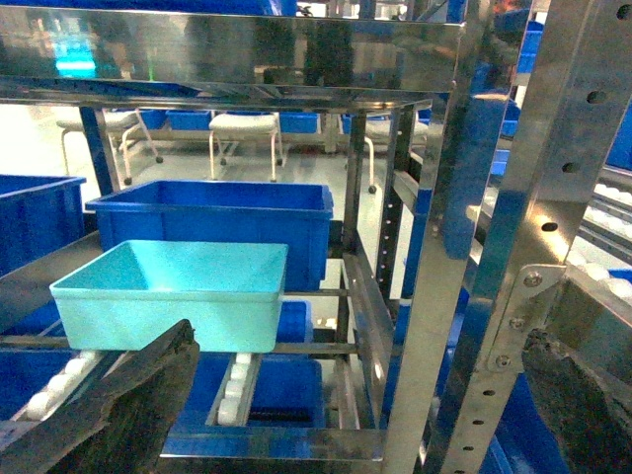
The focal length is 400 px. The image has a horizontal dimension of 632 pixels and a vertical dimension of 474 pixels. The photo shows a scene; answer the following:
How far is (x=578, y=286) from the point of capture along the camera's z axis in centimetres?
32.8

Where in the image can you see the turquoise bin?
(173, 290)

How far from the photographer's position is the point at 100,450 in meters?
0.066

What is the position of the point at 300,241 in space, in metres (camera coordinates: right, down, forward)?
(-0.052, -0.004, 0.807)

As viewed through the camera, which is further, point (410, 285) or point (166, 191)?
point (166, 191)

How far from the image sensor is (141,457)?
3.10 inches

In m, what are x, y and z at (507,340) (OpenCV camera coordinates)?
(0.171, 0.092, 0.377)

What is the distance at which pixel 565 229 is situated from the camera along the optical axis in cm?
31.7

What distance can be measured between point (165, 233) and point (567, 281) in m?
0.702

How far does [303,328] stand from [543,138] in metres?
1.043

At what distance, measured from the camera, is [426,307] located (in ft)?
1.047

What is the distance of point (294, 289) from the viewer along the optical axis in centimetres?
86.0

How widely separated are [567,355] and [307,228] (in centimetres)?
71.7

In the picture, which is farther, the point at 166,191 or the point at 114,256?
the point at 166,191

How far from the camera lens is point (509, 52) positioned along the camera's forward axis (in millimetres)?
231

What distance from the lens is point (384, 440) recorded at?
1.468 ft

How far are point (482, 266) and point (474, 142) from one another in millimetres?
155

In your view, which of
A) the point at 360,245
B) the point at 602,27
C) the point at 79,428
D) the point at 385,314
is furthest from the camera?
the point at 360,245
